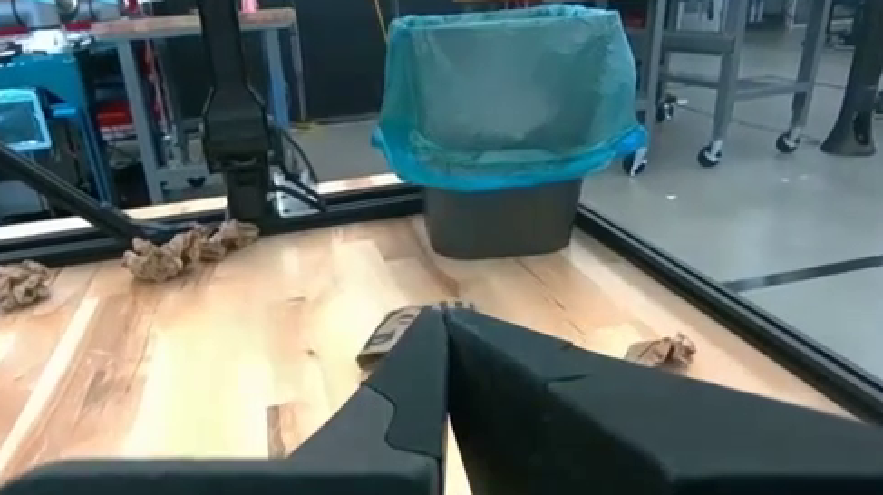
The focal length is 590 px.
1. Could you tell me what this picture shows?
A dark gripper reaches over a wooden tabletop scattered with crumpled brown paper, with a lined bin at the far edge and a workshop behind it.
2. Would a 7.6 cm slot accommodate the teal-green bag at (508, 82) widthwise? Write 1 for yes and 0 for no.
0
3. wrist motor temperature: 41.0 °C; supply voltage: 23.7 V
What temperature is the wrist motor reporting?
The wrist motor is reporting 41.0 °C.
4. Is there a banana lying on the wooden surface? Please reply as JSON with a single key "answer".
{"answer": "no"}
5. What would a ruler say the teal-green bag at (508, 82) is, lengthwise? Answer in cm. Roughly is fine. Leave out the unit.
24
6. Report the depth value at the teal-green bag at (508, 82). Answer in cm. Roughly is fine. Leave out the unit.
53
